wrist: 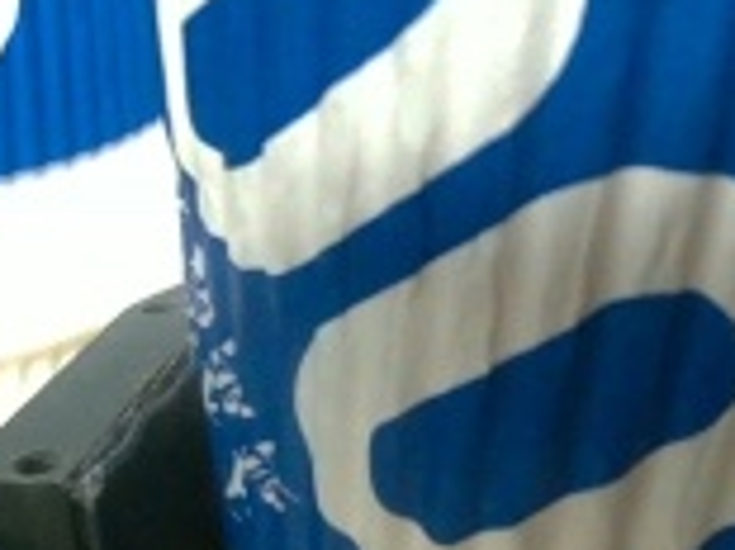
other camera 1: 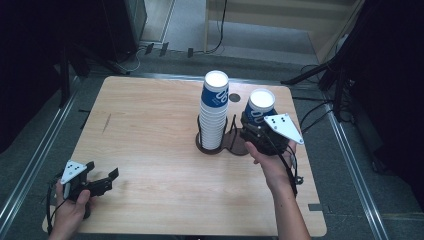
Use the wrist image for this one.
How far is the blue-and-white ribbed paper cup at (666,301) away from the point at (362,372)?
0.6 in

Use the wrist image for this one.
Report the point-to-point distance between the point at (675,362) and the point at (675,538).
0.4 in

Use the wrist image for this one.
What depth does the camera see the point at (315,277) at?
2.1 in

